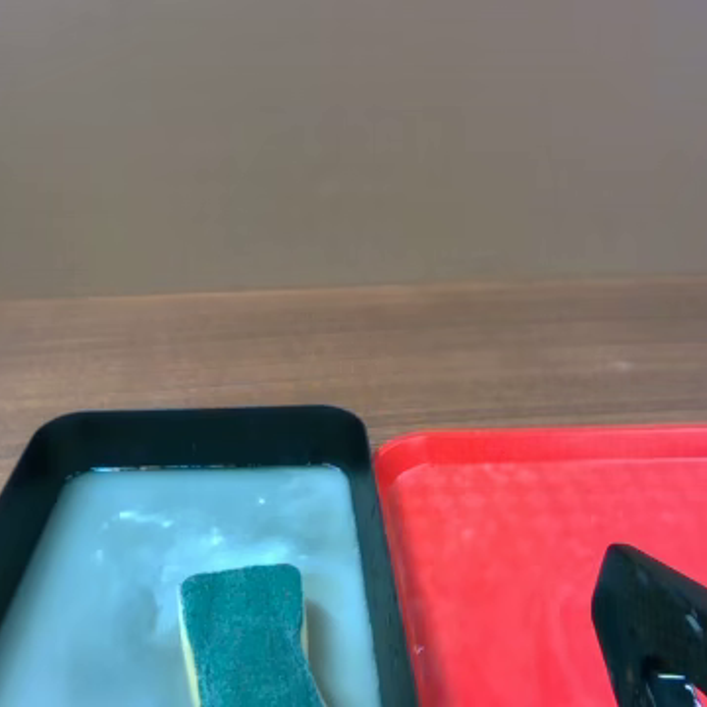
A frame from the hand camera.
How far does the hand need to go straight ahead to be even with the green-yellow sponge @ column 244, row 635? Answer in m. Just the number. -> 0.11
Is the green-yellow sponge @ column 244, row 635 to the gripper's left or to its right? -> left
